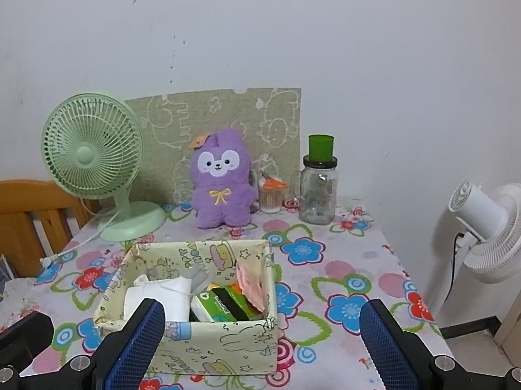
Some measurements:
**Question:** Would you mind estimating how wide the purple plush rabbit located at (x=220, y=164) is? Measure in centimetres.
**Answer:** about 11.9 cm

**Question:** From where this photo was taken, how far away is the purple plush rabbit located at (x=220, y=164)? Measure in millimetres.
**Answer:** about 611 mm

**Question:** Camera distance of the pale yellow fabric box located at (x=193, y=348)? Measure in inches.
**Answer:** about 10.8 in

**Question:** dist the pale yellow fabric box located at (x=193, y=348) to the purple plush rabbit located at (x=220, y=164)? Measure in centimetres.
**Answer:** about 42.3 cm

